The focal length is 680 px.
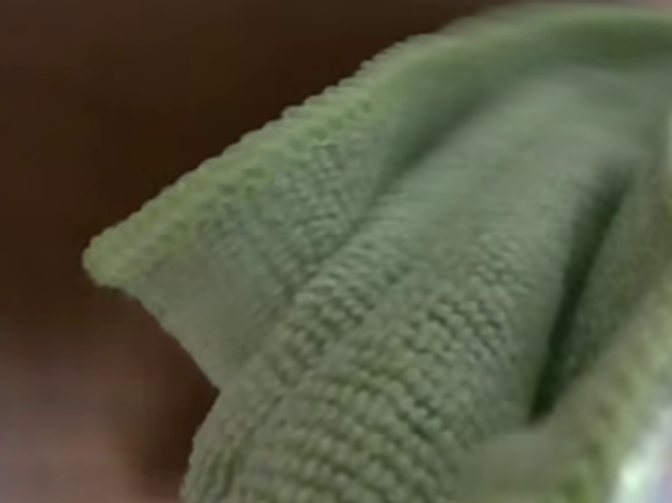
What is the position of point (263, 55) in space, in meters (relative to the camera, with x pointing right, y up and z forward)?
(-0.012, 0.032, 0.115)

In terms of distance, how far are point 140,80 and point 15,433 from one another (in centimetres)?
5.7

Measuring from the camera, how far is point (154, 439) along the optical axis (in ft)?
0.405

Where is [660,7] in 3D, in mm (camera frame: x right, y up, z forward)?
(95, 72, 190)

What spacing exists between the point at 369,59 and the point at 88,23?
0.168ft

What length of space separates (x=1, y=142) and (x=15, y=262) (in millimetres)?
17

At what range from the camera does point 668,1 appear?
0.628ft

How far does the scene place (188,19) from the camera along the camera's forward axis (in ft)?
0.346

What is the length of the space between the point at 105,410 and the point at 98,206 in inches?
1.36

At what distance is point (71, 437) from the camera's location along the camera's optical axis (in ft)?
0.371

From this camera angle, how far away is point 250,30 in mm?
112

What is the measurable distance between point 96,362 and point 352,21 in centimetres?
7.3

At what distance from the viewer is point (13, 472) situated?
109mm

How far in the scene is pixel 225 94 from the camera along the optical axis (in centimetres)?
11.3

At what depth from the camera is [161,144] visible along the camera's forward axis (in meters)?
0.108

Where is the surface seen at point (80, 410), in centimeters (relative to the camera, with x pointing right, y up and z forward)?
(-4.1, -2.6, 11.3)

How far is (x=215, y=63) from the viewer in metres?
0.110

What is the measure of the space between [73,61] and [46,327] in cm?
3.9
